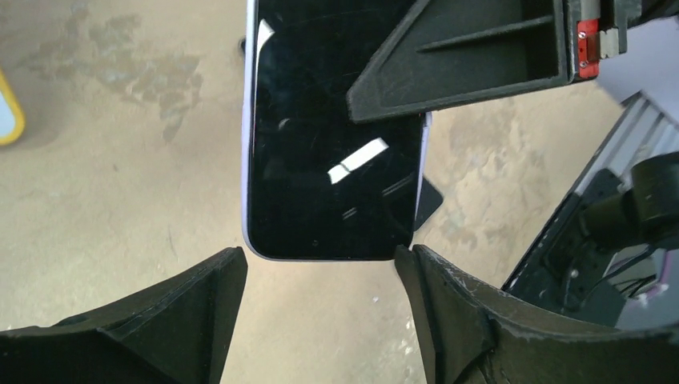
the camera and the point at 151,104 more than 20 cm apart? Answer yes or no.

yes

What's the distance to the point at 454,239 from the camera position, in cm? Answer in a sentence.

Measured from the camera, the point at 454,239 is 40 cm away.

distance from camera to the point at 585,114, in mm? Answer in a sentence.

Relative to the camera, the point at 585,114 sits at a depth of 528 mm.

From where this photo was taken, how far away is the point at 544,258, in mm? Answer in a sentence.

The point at 544,258 has a depth from the camera of 409 mm.

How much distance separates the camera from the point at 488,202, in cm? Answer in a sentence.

The range from the camera to the point at 488,202 is 43 cm.

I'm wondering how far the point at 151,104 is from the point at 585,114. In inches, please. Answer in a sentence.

A straight line from the point at 585,114 to the point at 151,104 would be 24 in long.

